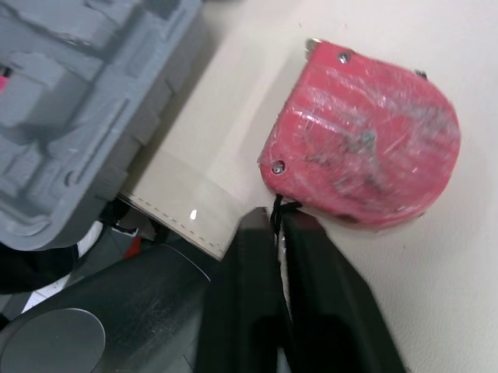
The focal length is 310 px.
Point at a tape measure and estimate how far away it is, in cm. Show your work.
Position in the image: (366, 147)
Edge pixels: (281, 109), (451, 172)
Size in the image = √((451 − 281)² + (172 − 109)²) = 181 px
Physical size ≈ 5.4 cm
Distance = focal length × physical size ÷ size in the image = 310 × 5.4 ÷ 181 = 9.2 cm
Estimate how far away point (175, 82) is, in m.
0.117
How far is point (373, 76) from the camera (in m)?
0.099
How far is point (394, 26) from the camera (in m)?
0.118
